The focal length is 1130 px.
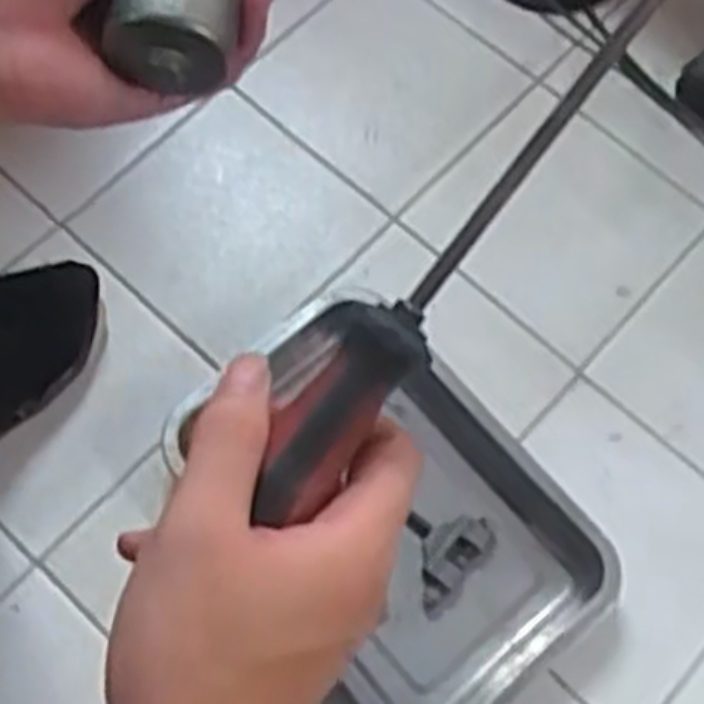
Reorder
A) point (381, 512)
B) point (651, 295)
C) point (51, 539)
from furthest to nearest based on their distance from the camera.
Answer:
point (651, 295)
point (51, 539)
point (381, 512)

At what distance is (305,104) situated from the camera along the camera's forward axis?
3.203 feet

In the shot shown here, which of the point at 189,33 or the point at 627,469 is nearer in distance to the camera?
the point at 189,33

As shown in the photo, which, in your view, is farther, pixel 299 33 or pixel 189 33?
pixel 299 33

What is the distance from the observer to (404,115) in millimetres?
988

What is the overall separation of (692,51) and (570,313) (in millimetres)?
281

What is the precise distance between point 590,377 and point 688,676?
0.233m

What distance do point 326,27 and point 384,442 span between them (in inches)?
28.66

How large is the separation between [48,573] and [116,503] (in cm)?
6.9

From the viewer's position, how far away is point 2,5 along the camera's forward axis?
38.6 centimetres

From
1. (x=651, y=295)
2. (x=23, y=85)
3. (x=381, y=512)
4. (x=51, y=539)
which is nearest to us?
(x=381, y=512)

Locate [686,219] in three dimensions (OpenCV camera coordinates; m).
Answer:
(0.286, -0.114, 0.975)

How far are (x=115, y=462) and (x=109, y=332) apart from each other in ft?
0.347

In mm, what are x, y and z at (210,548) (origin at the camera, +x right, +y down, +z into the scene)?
(-39, 53, 312)

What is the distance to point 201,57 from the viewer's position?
0.405 metres

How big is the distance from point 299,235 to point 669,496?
35.4 centimetres

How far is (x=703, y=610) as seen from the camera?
857 millimetres

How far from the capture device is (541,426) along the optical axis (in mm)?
888

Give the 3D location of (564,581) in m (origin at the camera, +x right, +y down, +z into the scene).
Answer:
(0.156, 0.168, 0.854)

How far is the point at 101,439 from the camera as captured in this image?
87.1 centimetres

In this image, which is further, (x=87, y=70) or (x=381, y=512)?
(x=87, y=70)

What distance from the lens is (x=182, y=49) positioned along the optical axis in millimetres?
403

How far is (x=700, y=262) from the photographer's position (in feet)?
3.176
